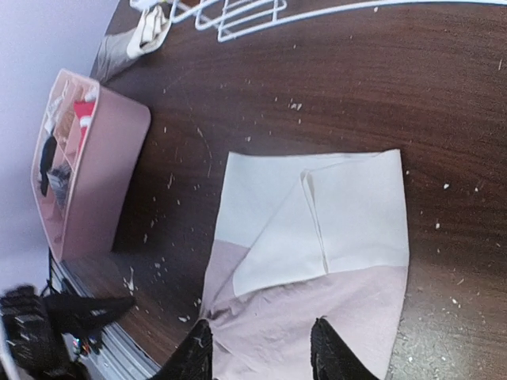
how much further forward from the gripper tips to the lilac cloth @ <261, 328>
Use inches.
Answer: ~2.9 inches
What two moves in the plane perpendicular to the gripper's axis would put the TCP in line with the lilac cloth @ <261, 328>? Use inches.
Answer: right: 0.1 inches / down: 3.8 inches
